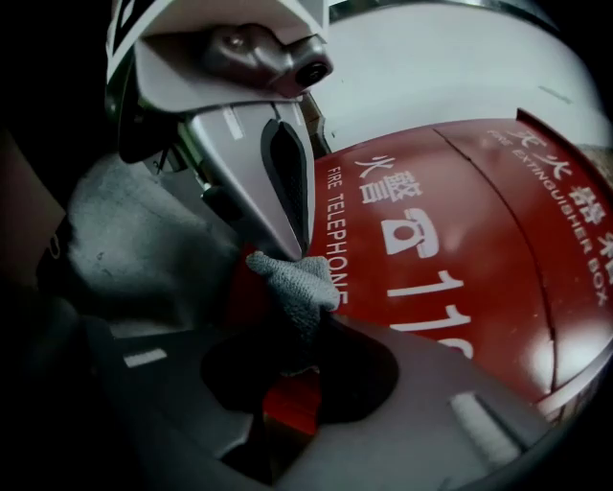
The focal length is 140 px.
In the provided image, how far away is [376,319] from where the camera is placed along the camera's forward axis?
3.36 inches

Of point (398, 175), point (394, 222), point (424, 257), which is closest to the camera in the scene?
point (424, 257)

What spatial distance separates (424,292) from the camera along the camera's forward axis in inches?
3.05

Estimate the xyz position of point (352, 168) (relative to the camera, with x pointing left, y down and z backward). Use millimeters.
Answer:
(-64, -100, -178)

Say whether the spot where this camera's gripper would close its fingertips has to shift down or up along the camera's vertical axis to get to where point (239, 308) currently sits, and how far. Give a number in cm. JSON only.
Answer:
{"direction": "down", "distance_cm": 2.5}

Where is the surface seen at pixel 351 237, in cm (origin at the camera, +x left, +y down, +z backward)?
(-4.2, -0.4, -12.9)

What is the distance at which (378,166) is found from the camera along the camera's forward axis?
0.156 meters

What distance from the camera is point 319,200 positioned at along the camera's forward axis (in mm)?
177

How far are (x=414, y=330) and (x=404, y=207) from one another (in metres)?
0.101

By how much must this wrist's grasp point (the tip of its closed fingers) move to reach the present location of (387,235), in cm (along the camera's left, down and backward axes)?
(-7.6, -5.8, -0.5)

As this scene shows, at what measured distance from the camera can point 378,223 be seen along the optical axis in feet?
0.395

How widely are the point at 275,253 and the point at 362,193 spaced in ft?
0.385

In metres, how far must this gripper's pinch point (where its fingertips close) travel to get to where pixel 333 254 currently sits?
0.057

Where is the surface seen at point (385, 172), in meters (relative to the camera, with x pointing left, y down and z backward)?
(-0.093, -0.082, -0.146)

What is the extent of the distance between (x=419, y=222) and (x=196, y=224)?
25.9 cm

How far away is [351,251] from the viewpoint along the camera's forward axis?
12.1 centimetres

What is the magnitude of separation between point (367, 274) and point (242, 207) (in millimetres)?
97

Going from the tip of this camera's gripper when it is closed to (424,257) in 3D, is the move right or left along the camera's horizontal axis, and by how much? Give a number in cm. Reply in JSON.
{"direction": "right", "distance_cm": 9.4}

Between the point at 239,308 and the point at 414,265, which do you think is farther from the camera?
the point at 239,308

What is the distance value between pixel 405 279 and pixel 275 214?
9.7cm

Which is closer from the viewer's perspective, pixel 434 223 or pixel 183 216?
pixel 434 223

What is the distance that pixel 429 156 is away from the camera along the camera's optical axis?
124 mm

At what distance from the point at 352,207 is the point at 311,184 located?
0.195 ft

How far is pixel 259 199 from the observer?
6.1 cm

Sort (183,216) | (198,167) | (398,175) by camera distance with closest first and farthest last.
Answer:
(198,167) → (398,175) → (183,216)

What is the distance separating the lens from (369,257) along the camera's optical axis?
0.363 feet

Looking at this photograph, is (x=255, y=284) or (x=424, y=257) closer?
(x=424, y=257)
